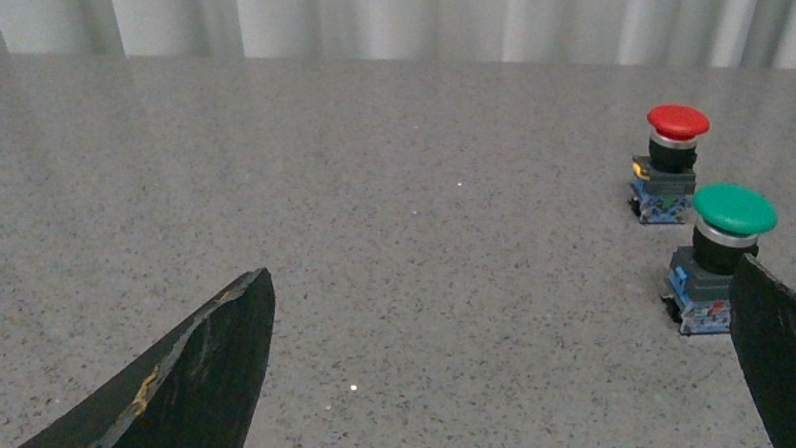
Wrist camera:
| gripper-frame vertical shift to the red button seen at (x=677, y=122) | down by 8.1 centimeters |
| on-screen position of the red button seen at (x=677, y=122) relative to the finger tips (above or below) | above |
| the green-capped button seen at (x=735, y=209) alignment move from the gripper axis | right by 13.3 centimeters, down by 8.1 centimeters |
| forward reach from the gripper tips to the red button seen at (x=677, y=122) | 23.8 centimeters |
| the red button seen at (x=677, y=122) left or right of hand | right |
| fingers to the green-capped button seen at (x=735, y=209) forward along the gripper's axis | 14.1 centimeters |
